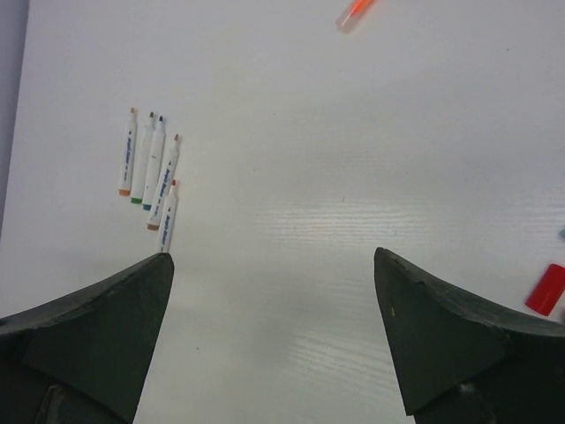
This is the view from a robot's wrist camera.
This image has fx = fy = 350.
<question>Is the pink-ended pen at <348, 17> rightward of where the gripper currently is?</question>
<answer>yes</answer>
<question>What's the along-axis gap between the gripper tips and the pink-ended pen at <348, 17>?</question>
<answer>238mm</answer>
